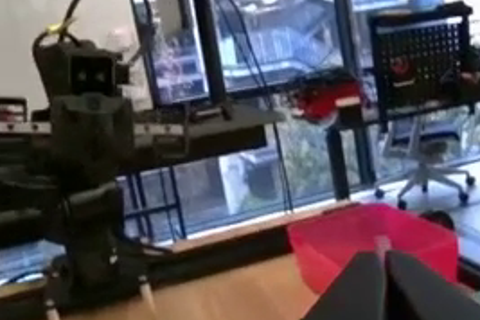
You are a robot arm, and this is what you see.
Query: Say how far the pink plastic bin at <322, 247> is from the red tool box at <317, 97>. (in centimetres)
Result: ~208.4 cm
